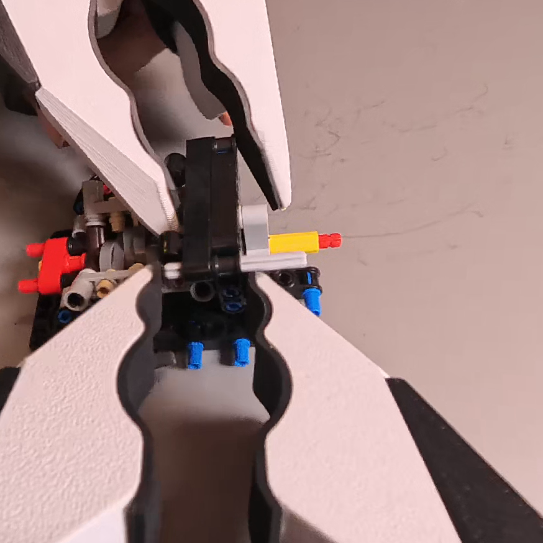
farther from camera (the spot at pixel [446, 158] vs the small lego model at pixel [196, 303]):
the spot at pixel [446, 158]
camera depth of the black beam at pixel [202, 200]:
15.1 centimeters
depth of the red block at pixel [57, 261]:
16.7 centimeters
